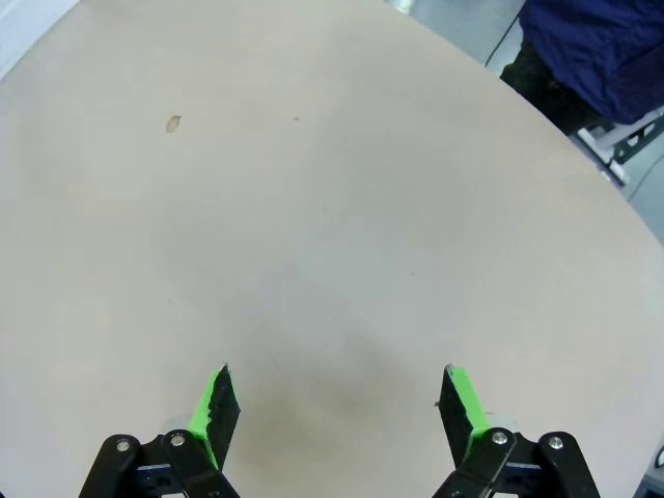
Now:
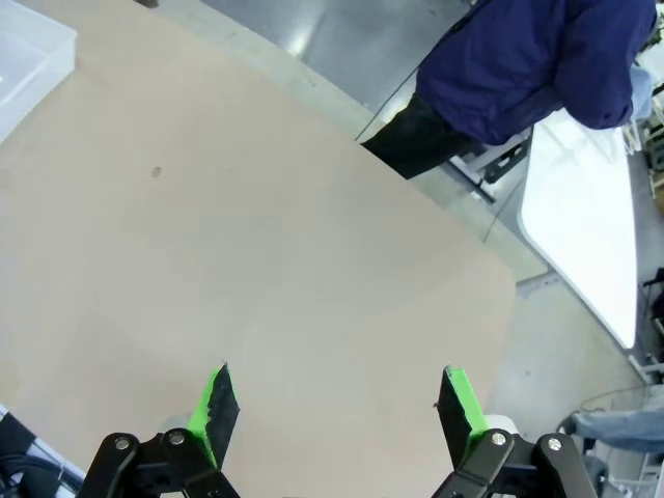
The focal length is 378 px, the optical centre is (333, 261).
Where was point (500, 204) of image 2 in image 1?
[631, 189]
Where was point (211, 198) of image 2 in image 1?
[261, 166]
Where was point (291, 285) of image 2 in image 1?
[398, 326]
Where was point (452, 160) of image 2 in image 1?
[580, 133]
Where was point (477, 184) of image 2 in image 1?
[607, 163]
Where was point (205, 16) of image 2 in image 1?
out of view
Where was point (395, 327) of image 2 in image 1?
[557, 393]
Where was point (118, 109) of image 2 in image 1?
[128, 39]
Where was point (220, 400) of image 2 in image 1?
on the gripper
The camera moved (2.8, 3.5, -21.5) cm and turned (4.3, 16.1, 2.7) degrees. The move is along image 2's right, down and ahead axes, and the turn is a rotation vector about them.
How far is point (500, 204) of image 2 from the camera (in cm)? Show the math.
Match in image 1: (631, 189)
Lens distortion: too large to triangulate
Depth by eye ≈ 201.0 cm
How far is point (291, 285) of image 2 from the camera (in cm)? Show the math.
Match in image 1: (398, 326)
Lens distortion: small
Without the rotation = (398, 326) rotated by (-4.3, -16.1, -2.7) degrees = (295, 354)
Disparity in y = 354 - 285 = 69 px
Pixels from centre = 354 - 261 = 93 px
Depth = (focal length × move down - pixels from centre × move ahead) / disparity = (378 × 3.5 - 93 × (-21.5)) / 69 = (1323 - (-1999.5)) / 69 = 3322.5 / 69 = 48.2 cm
